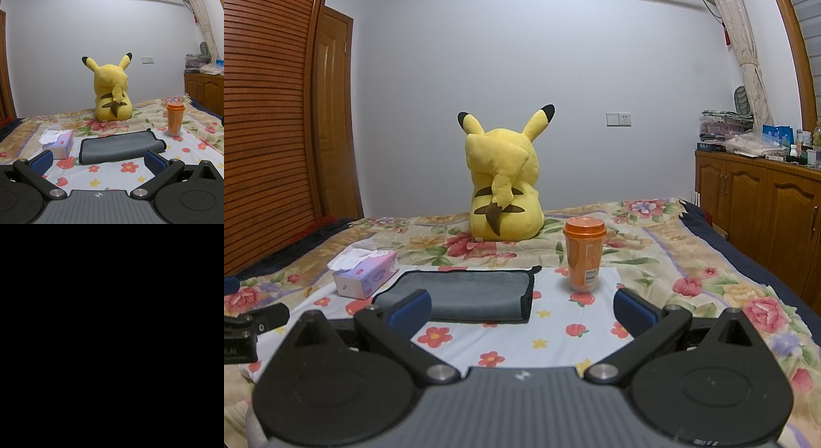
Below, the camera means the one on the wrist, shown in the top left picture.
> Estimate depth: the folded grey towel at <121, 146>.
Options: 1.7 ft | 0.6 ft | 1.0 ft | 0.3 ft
1.7 ft
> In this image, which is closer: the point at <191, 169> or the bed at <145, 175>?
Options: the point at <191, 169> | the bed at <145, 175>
the point at <191, 169>
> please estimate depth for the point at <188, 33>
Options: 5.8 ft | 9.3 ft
5.8 ft
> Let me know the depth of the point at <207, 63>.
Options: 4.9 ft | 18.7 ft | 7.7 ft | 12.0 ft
4.9 ft
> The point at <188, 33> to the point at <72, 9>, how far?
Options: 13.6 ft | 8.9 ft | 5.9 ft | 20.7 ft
5.9 ft
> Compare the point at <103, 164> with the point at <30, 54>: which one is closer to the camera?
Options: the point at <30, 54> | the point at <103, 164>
the point at <103, 164>
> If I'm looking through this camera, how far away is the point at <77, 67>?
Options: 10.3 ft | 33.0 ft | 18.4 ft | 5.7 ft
5.7 ft
